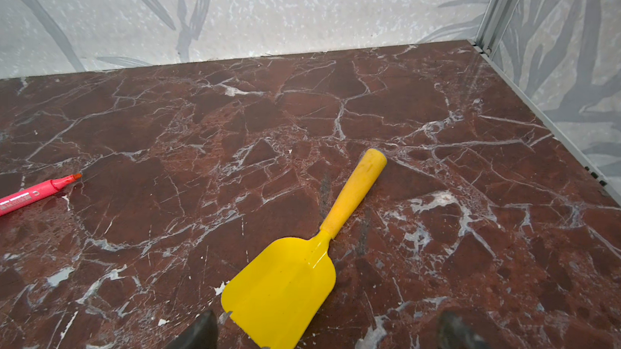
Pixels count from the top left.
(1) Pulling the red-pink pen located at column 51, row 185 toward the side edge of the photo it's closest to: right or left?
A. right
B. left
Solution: B.
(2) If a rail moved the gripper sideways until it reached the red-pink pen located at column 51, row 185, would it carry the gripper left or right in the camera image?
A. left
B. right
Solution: A.
